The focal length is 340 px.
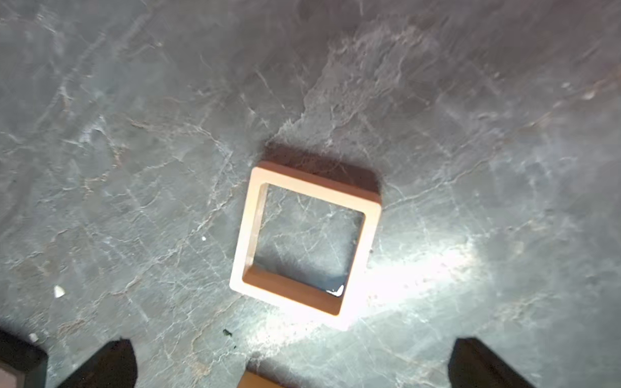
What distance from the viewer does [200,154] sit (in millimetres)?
204

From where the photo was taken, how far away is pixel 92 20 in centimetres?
19.6

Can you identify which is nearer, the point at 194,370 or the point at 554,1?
the point at 554,1

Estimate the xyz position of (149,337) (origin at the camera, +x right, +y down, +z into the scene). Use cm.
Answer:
(-11.5, 9.4, 24.1)

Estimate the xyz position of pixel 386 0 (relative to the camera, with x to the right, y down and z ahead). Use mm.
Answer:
(38, -92, 170)

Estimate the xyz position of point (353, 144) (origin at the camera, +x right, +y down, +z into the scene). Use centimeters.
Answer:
(2.3, -2.6, 18.9)

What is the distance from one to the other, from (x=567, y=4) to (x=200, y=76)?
0.186 m

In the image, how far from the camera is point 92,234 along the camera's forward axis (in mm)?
230

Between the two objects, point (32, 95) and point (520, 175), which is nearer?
point (520, 175)

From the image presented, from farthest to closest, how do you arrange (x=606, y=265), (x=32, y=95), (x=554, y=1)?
(x=32, y=95) → (x=606, y=265) → (x=554, y=1)

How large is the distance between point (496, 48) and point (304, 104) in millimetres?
97

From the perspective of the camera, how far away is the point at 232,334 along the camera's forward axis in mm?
229

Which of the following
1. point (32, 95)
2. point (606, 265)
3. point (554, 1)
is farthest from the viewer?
point (32, 95)

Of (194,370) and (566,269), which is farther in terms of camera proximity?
(194,370)

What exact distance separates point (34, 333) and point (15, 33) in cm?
20.9

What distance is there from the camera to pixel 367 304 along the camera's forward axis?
20.8 centimetres

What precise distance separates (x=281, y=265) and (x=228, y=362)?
7.7 cm

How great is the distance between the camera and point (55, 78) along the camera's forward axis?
209 mm

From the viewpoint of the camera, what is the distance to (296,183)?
6.99 inches

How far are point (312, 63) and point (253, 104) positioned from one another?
40mm

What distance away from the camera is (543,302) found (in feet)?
0.625

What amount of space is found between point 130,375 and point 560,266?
0.650ft

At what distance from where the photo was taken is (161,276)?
0.228 m
